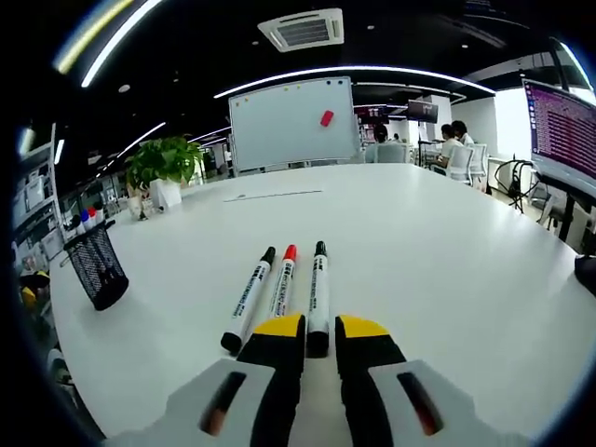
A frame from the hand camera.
1. Give me the depth of the spot at column 323, row 61.
The spot at column 323, row 61 sits about 2881 mm away.
2. Give me the depth of the spot at column 323, row 199.
The spot at column 323, row 199 sits about 425 mm away.
3. Give me the depth of the spot at column 184, row 262.
The spot at column 184, row 262 sits about 234 mm away.
4. Give me the depth of the spot at column 423, row 192.
The spot at column 423, row 192 sits about 406 mm away.
